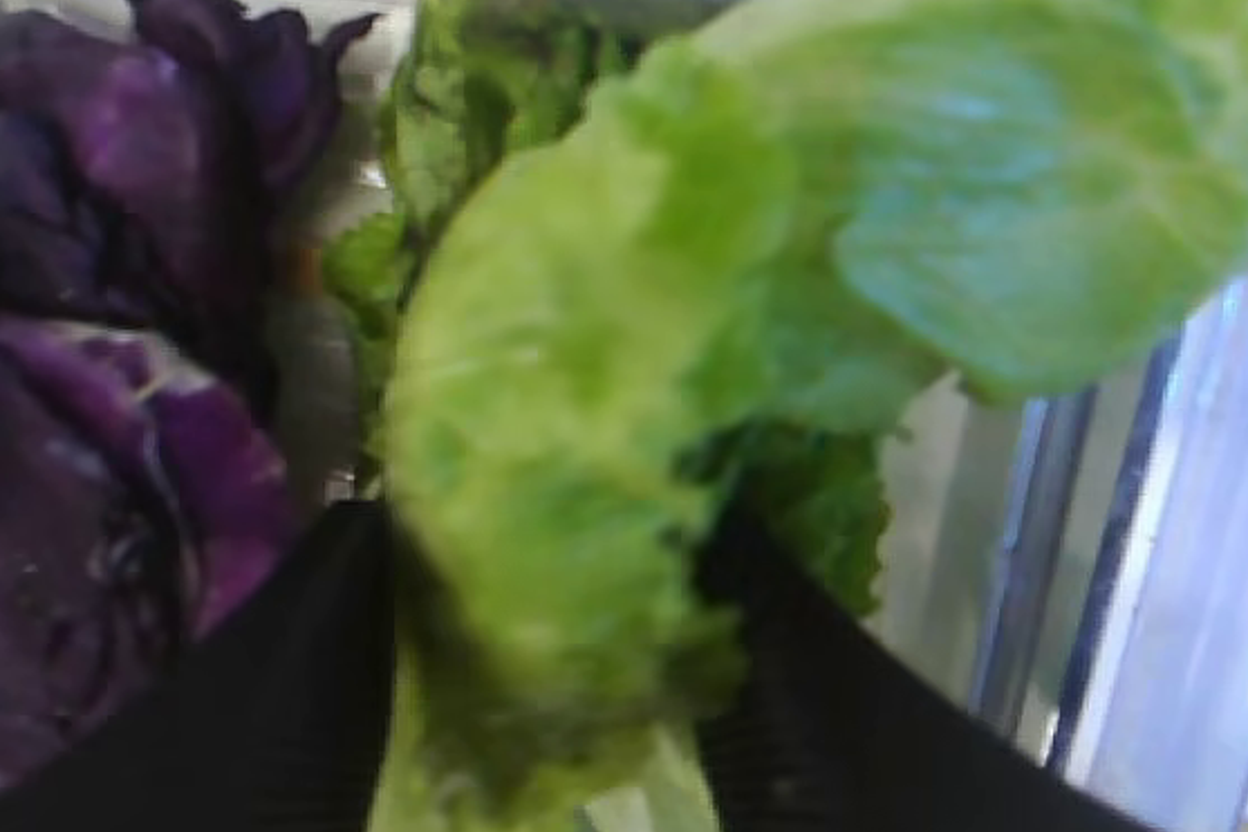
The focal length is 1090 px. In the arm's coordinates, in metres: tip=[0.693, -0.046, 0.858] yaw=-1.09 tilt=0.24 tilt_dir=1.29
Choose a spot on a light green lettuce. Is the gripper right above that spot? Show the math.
Light green lettuce: pixel (583, 501)
Where the gripper would land: (542, 589)
Error right in the picture ~ 0.008 m
Error up in the picture ~ 0.023 m
Picture right, in the arm's axes = (cos(yaw), sin(yaw)) = (cos(-1.09), sin(-1.09)) = (0.462, -0.887)
Picture up, in the arm's axes = (-sin(yaw), cos(yaw)) = (0.887, 0.462)
Move = error right * picture right + error up * picture up = 0.008 * (0.462, -0.887) + 0.023 * (0.887, 0.462) = (0.024, 0.004) m
New position = tip + move = (0.693, -0.046) + (0.024, 0.004) = (0.717, -0.042) m
Length of the move = sqrt(0.024**2 + 0.004**2) = 0.024 m
Lined up (within 0.02 m)? 0.024 >= 0.02, so no
